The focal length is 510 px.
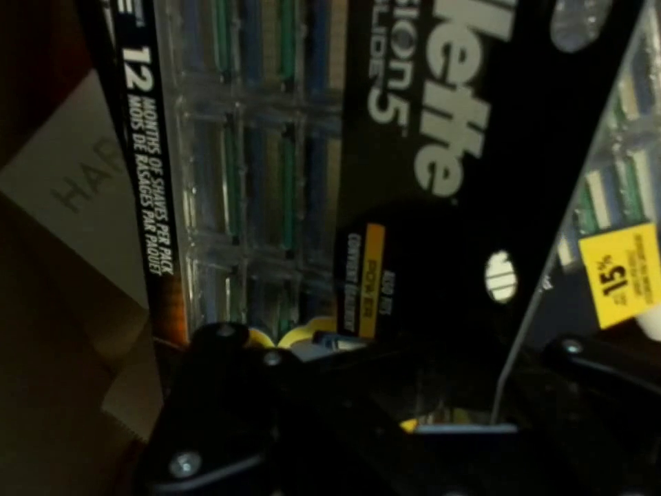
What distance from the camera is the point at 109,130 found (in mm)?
211

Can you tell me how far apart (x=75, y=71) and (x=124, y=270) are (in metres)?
0.09

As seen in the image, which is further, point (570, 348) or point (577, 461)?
point (570, 348)

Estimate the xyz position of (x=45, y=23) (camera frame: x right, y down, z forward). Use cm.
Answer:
(-11.7, -9.2, 20.9)

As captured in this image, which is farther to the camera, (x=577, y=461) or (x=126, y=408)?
(x=126, y=408)

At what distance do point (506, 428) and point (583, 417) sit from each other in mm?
14

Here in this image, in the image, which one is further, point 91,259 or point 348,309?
point 91,259

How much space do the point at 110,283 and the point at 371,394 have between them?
18.4 cm

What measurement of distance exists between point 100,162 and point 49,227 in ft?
0.13

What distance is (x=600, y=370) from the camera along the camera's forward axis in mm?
103

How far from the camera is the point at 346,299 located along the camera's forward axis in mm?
130

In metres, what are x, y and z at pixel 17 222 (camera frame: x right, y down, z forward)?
(-0.138, -0.011, 0.226)

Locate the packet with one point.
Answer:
[370,187]

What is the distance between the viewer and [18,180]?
0.22m

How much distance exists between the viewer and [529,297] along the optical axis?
0.10 m

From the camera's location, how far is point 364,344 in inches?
5.13

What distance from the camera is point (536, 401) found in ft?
0.33

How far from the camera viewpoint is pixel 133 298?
0.24 m
